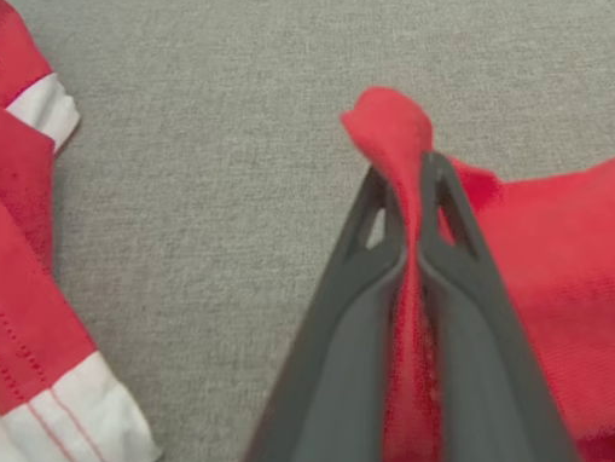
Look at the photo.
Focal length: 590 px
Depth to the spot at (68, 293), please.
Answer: Roughly 18.1 centimeters
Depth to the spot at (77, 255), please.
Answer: Roughly 18.9 centimeters
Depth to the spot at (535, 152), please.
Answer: Roughly 19.0 centimeters
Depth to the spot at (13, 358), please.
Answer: Roughly 14.3 centimeters
